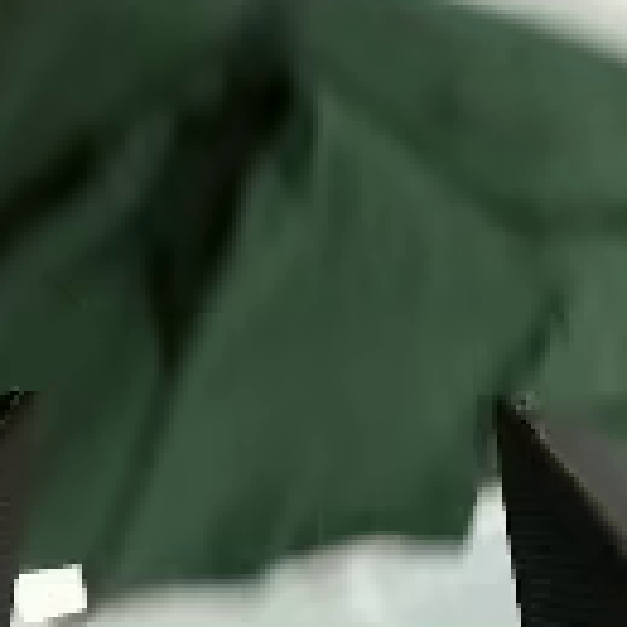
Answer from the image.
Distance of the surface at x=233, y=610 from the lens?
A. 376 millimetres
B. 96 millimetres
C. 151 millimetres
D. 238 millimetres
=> A.
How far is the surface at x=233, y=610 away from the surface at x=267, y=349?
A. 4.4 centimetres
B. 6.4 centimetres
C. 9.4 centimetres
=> C.
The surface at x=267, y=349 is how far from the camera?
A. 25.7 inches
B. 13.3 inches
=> B.
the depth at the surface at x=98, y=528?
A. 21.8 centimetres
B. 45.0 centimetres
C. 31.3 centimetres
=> C.
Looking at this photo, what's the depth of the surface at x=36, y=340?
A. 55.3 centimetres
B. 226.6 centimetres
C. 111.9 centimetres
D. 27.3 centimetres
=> D.
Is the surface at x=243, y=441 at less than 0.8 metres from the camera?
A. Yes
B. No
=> A.
